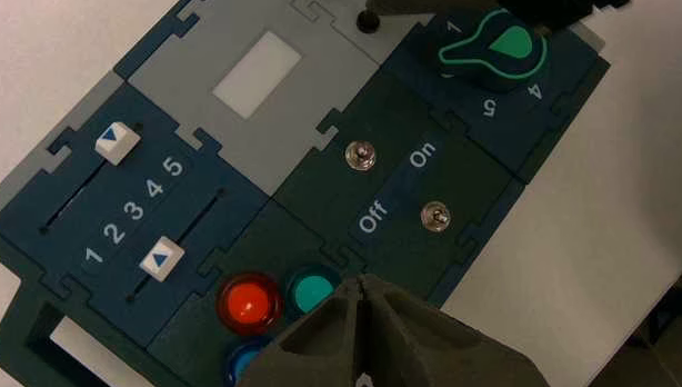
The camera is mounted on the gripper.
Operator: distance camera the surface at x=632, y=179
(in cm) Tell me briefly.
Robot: It's about 34.1 cm away.
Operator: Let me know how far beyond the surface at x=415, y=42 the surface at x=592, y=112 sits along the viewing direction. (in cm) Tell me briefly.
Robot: Just about 5.5 cm.
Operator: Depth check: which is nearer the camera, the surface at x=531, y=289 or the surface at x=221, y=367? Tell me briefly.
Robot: That's the surface at x=221, y=367.
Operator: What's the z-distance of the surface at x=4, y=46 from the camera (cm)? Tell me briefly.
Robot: Around 26.2 cm.
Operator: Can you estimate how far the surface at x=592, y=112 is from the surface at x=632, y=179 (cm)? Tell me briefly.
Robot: Just about 5.5 cm.
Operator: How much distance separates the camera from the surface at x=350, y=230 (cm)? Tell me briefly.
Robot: Approximately 26.0 cm.
